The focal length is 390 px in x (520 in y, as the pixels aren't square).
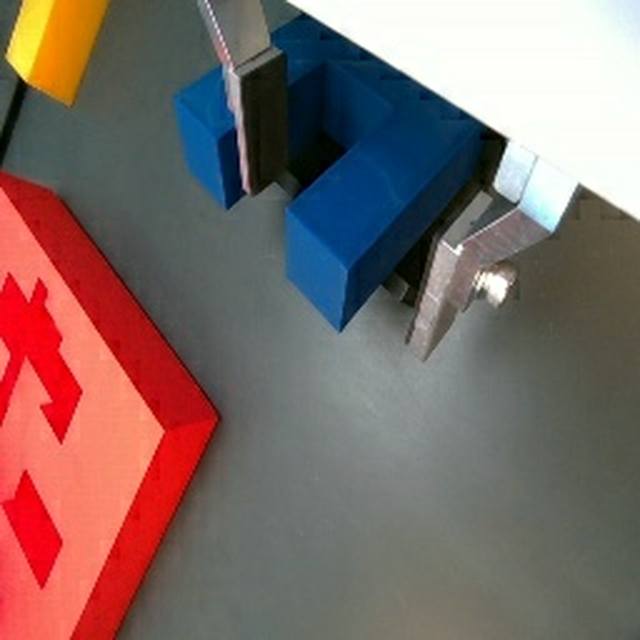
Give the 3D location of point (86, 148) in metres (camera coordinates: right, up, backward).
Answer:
(-0.194, 0.112, -0.332)

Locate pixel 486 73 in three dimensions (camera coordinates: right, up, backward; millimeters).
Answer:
(30, 33, -68)

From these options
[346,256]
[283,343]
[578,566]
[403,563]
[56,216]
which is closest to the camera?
[346,256]

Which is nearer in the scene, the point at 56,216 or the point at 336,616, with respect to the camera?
the point at 336,616

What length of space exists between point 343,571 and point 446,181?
6.67 inches

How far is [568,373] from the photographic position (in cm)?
18.5

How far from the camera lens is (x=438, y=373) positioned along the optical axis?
0.21 meters

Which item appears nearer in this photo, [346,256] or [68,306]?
[346,256]

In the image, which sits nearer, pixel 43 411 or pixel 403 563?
pixel 403 563

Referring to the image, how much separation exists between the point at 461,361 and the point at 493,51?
15.5 centimetres

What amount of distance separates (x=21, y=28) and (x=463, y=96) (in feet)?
1.26

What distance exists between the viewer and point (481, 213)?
106mm

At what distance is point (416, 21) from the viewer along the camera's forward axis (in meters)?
0.07

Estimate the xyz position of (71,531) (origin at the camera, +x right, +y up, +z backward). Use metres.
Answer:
(-0.152, -0.099, -0.244)

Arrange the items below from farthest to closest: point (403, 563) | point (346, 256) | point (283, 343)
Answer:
point (283, 343), point (403, 563), point (346, 256)

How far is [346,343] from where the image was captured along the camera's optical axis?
23.1 cm

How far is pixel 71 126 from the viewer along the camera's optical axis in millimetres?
341

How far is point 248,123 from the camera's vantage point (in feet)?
0.50

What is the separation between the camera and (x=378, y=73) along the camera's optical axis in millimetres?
180

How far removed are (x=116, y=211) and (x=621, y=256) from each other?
13.07 inches

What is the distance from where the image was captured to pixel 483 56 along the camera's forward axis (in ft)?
0.22

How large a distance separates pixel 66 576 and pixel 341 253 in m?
0.24

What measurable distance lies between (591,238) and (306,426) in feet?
0.54
